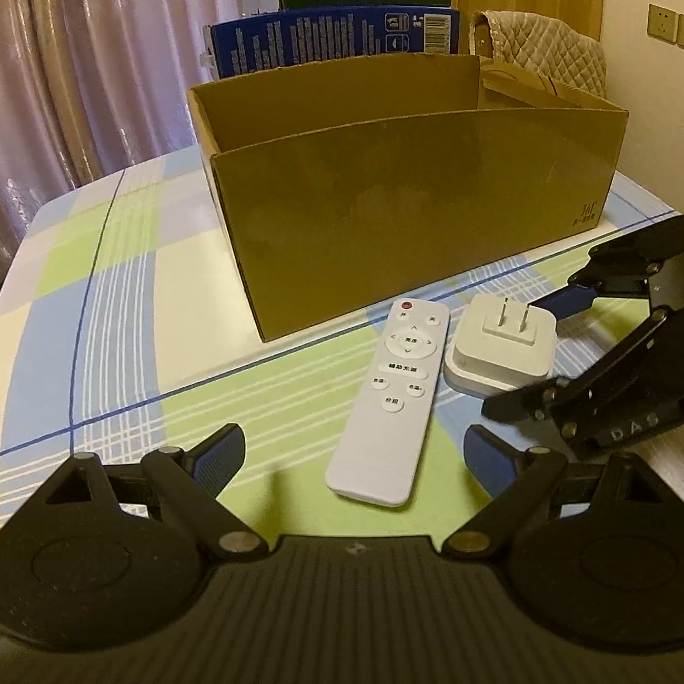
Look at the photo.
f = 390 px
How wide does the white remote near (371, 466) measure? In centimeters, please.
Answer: About 3.8 centimeters across.
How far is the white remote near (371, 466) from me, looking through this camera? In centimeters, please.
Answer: Roughly 17.2 centimeters from the viewpoint.
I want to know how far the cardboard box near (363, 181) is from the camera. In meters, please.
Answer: The depth is 0.196 meters.
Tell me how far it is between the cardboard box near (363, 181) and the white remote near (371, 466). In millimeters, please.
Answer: They're about 142 millimeters apart.
